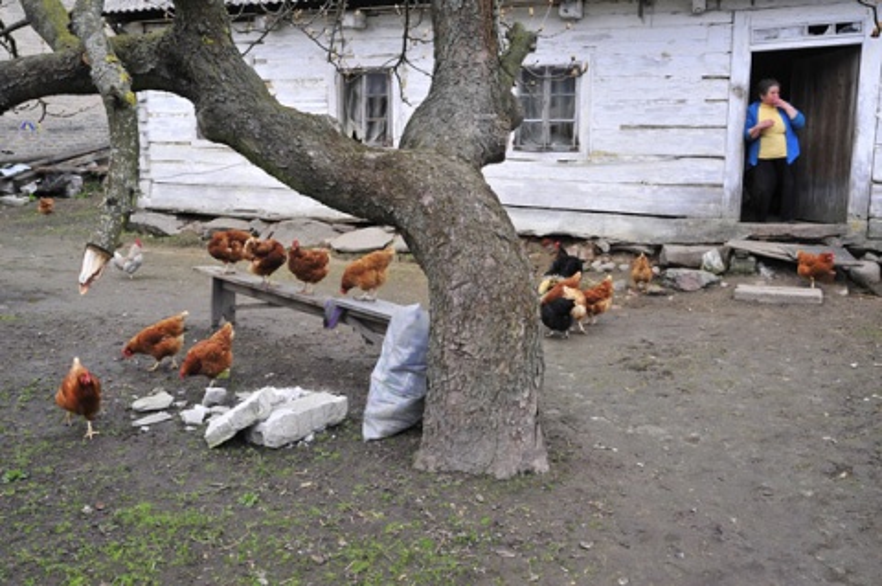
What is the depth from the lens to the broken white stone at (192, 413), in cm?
536.7
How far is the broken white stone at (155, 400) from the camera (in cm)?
563.7
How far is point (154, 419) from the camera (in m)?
5.410
